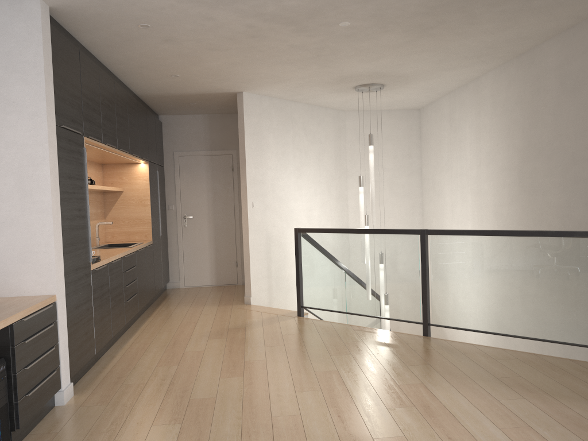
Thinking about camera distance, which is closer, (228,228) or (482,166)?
(482,166)

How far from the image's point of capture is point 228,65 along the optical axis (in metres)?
5.13

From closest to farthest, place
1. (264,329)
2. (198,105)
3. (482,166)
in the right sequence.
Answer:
(264,329) < (482,166) < (198,105)

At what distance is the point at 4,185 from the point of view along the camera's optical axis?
132 inches

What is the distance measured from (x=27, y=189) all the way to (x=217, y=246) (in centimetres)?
475

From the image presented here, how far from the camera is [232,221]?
8.04m

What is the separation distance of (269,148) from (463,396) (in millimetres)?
4289

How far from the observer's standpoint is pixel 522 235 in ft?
13.6

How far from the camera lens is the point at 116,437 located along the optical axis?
2.92 metres

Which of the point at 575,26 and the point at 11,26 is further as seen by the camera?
the point at 575,26

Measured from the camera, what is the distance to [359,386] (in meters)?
3.57

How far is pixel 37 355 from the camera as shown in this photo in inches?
121

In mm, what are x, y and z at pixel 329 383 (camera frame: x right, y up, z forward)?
(257, -1166, 3648)

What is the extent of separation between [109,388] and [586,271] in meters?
3.68

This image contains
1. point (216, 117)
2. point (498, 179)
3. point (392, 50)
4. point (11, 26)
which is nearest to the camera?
point (11, 26)

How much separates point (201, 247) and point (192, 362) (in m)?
3.90

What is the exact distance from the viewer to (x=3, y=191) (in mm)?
3349

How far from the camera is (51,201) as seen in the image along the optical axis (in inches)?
133

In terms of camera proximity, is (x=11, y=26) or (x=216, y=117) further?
(x=216, y=117)

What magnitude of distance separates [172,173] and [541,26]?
17.9ft

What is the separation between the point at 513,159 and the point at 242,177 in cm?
318

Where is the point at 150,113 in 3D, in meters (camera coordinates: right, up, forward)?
(-1.96, 1.47, 6.98)

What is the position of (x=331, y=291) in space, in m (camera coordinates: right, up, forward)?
(0.40, -0.76, 5.47)
